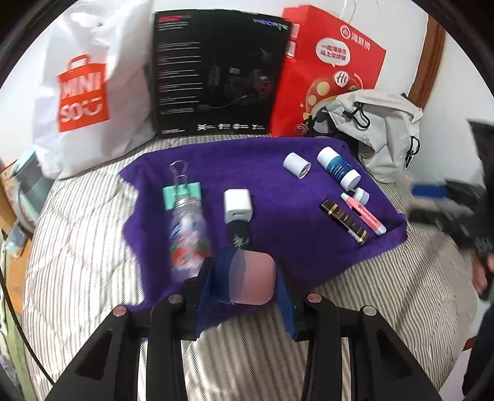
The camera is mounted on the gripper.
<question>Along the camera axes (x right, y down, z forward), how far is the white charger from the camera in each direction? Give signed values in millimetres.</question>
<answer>(-7, -12, 198)</answer>
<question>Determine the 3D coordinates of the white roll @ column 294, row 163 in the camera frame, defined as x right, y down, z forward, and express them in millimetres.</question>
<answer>(72, -73, 261)</answer>
